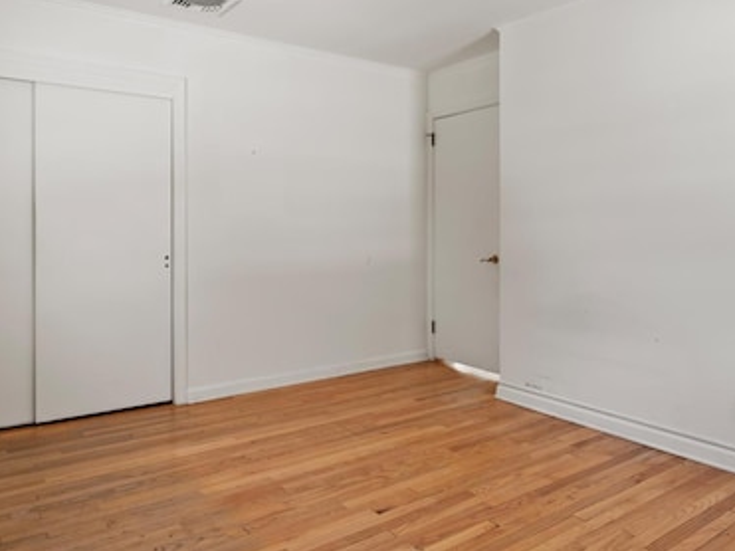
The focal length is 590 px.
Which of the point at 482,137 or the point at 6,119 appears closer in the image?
the point at 6,119

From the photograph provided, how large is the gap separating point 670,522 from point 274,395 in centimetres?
259

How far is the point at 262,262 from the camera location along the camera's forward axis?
428cm

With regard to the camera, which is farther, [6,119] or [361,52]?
[361,52]

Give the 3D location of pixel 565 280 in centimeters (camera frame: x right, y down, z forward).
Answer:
(122, 2, 362)

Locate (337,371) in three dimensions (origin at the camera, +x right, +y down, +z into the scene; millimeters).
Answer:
(-228, 736, 4683)

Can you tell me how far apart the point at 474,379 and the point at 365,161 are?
1.92 metres

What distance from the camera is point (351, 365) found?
476 centimetres

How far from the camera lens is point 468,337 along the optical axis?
4.83m

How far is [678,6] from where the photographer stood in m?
2.95

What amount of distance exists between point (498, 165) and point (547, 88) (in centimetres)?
88

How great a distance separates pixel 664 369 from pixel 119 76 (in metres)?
3.60

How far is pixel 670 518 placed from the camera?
8.02 ft

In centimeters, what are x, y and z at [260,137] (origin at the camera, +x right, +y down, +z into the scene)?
(-77, -100, 419)

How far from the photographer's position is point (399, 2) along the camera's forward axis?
11.2 ft

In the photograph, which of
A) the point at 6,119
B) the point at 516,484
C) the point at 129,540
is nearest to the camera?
the point at 129,540

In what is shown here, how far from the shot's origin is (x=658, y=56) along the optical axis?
305 centimetres

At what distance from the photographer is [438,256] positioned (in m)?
5.07

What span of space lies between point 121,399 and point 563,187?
3067 millimetres

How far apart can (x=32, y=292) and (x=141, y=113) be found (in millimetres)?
1254

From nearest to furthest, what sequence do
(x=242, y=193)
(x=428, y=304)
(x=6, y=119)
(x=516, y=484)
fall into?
1. (x=516, y=484)
2. (x=6, y=119)
3. (x=242, y=193)
4. (x=428, y=304)

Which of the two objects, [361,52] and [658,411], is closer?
[658,411]

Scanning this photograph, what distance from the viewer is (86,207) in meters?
3.58
